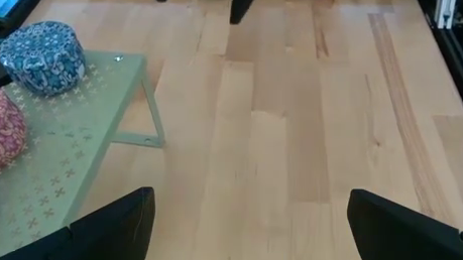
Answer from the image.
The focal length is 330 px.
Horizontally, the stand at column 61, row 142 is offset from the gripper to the left.
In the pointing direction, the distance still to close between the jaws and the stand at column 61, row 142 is fourteen centimetres.
